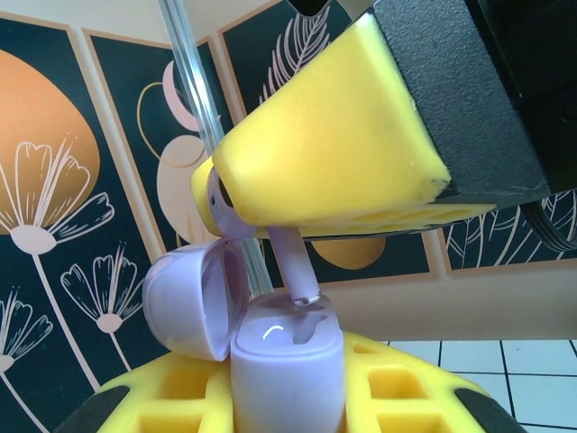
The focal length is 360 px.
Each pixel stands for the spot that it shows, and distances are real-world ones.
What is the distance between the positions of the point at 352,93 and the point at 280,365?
0.048m

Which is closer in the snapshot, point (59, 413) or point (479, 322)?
point (59, 413)

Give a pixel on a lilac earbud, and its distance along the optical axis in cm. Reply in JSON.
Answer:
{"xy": [288, 262], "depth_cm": 7.2}

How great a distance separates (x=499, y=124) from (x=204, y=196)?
0.059 meters

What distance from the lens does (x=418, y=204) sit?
0.060 m

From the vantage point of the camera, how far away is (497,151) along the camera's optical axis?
0.066 meters

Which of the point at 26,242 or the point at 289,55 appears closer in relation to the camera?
the point at 26,242

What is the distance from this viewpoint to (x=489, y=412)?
0.209ft

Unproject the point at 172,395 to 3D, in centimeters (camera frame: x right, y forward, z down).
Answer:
(-2.5, 7.6, 3.8)

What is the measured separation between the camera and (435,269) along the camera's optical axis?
0.725m

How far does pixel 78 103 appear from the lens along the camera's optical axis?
1.929 feet

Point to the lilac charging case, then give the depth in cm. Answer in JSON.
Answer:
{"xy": [288, 360], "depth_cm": 6.2}

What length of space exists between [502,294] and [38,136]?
0.842 m

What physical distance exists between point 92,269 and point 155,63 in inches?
17.90

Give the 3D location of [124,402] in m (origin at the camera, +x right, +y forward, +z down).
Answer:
(-0.031, 0.067, 0.035)

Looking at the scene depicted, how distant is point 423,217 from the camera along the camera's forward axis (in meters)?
0.076

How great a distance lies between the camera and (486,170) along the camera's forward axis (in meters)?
0.063

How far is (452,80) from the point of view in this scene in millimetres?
63

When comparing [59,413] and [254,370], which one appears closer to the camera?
[254,370]
